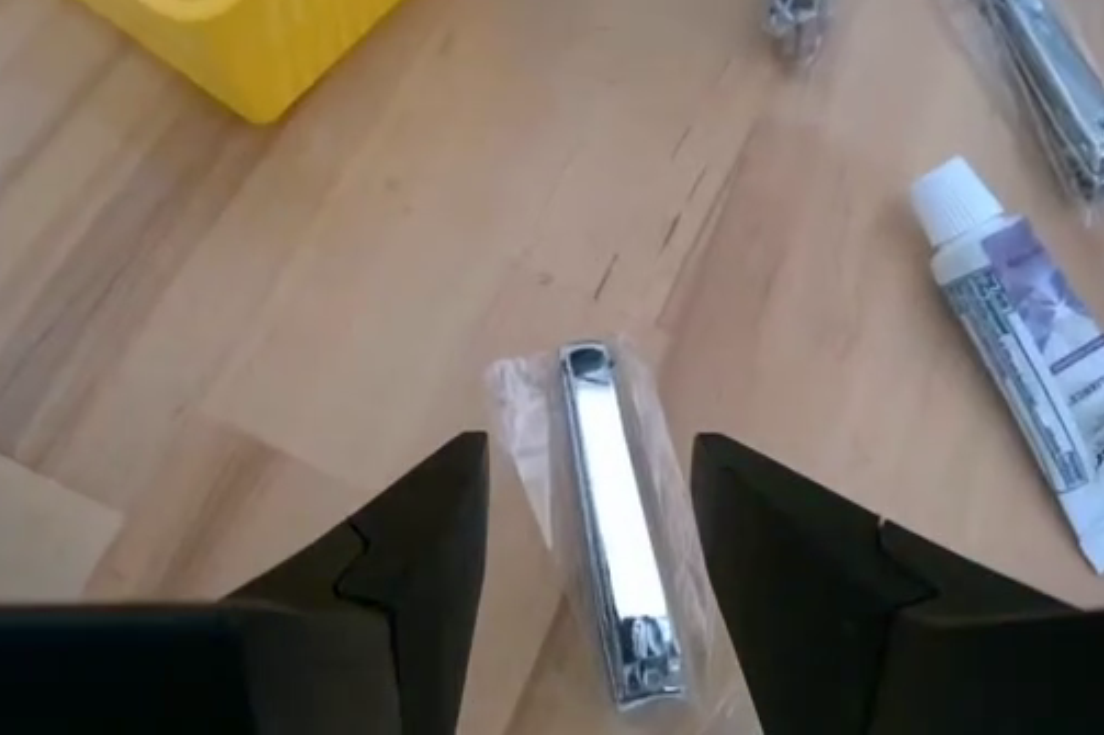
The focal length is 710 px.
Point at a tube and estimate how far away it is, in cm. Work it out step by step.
Location: (1039, 358)
Endpoints: (996, 384), (1097, 321)
Size in the image = sqrt((1097 - 996)^2 + (384 - 321)^2) = 119 px
True size: about 2.8 cm
Depth = focal length * true size / size in the image = 710 * 2.8 / 119 = 16.7 cm
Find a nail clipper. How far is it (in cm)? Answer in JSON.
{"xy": [611, 527], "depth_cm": 15.1}
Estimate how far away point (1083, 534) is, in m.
0.17
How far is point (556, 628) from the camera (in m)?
0.15
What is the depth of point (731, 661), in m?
0.15
